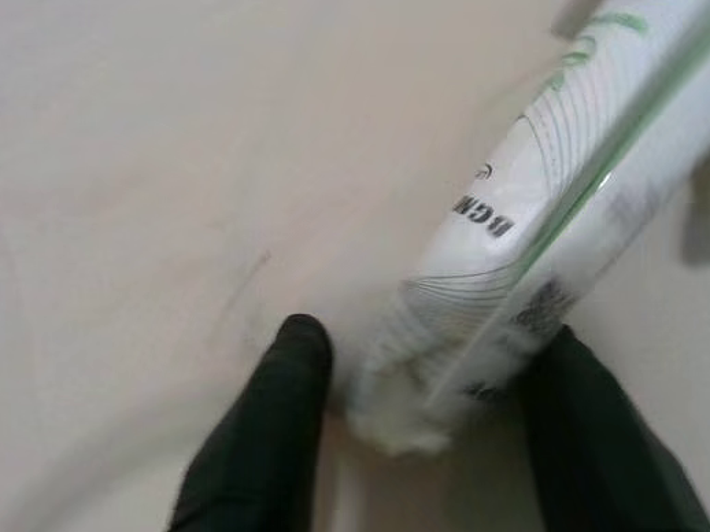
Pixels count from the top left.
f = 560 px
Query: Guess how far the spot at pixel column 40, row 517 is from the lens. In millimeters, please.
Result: 106mm.
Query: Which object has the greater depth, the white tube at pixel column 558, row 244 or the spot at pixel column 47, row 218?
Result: The spot at pixel column 47, row 218 is more distant.
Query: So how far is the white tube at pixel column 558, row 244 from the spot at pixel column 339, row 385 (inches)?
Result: They're about 1.8in apart.
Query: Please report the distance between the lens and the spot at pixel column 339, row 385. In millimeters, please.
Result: Looks like 98mm.
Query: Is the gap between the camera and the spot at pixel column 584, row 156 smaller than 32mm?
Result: Nope
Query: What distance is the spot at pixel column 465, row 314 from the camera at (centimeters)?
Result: Approximately 7.7cm.
